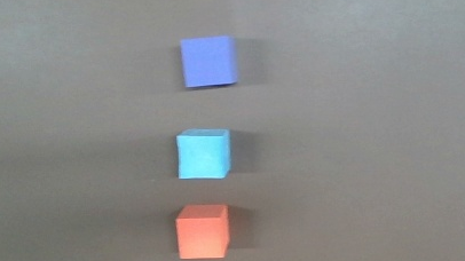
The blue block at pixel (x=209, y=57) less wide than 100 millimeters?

yes

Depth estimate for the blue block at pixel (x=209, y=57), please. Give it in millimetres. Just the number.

570

